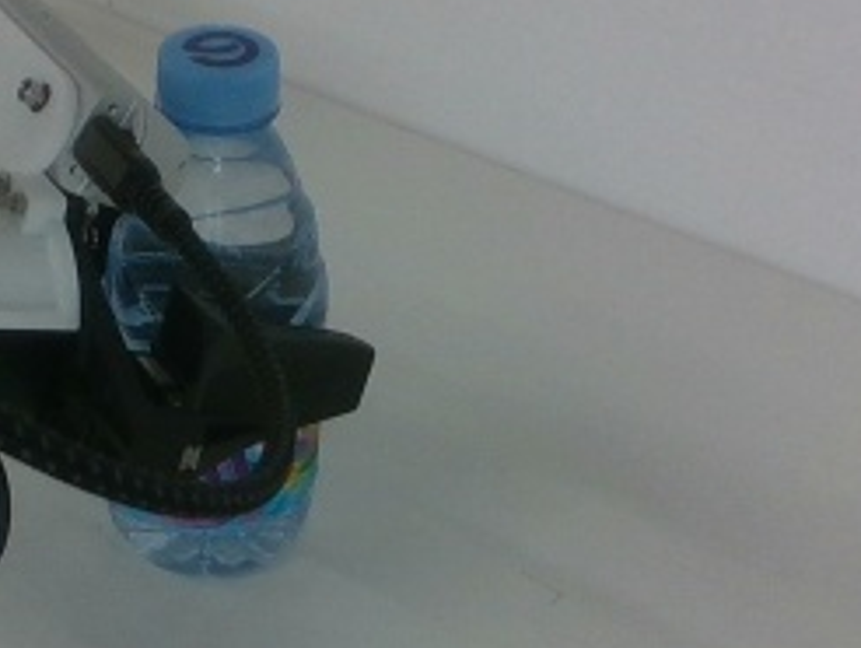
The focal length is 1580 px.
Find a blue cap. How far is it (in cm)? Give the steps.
Location: (215, 57)
Endpoints: (159, 78), (278, 78)
Span in pixels = 278 - 159 = 119 px
True span: about 3.0 cm
Distance = focal length * true span / span in pixels = 1580 * 3.0 / 119 = 39.8 cm
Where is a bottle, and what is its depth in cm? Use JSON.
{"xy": [232, 183], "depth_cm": 41.1}
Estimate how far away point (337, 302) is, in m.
0.616
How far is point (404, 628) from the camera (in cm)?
48.7
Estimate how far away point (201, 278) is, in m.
0.384
